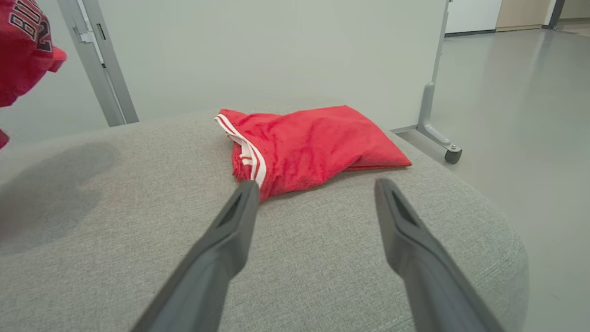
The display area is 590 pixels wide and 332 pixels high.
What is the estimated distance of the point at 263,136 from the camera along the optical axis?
0.363 meters

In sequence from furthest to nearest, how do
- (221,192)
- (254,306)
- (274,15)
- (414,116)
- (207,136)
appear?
(414,116) > (274,15) > (207,136) > (221,192) > (254,306)

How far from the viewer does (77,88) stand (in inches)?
26.67

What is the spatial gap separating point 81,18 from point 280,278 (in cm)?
70.5

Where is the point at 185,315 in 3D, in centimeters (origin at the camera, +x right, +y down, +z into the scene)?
(-2.4, 3.2, 6.3)

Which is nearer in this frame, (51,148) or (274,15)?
(51,148)

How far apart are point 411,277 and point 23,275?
30.5 centimetres

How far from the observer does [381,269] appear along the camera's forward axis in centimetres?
24.7

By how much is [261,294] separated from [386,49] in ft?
2.935

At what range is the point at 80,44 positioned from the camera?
0.637m

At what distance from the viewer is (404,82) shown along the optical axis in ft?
3.349

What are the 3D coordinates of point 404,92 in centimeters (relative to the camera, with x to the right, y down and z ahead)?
(39.8, -26.8, 104.3)

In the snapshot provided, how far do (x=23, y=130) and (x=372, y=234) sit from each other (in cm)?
82.6

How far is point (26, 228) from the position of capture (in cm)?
27.6

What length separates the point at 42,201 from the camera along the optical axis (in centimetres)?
30.9

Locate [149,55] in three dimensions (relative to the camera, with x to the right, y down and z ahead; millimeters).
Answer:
(-345, -263, 690)

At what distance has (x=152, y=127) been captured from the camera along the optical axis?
45.7cm

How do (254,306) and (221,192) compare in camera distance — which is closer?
(254,306)

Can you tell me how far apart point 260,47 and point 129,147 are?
0.476 m

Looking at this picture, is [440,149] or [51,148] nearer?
[51,148]

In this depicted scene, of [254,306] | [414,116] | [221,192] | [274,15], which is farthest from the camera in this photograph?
[414,116]

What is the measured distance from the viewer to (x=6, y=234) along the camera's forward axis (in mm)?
271

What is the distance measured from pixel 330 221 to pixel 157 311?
0.235 metres
